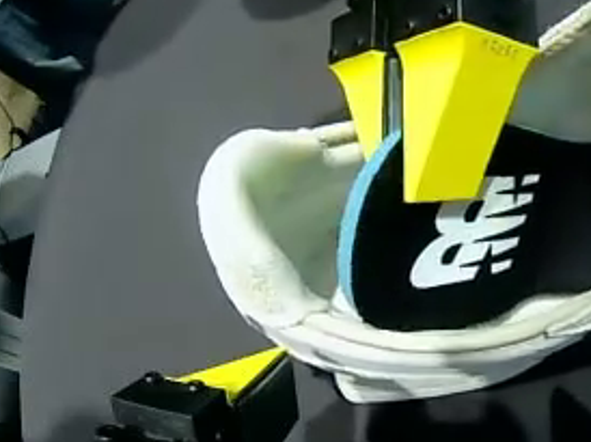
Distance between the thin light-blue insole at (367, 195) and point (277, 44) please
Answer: 243 millimeters
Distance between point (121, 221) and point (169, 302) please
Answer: 76 millimeters
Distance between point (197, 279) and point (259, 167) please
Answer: 154 millimeters
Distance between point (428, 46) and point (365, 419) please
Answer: 159 millimeters
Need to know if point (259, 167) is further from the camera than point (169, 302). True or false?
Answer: false
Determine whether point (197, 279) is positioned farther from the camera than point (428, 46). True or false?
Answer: true
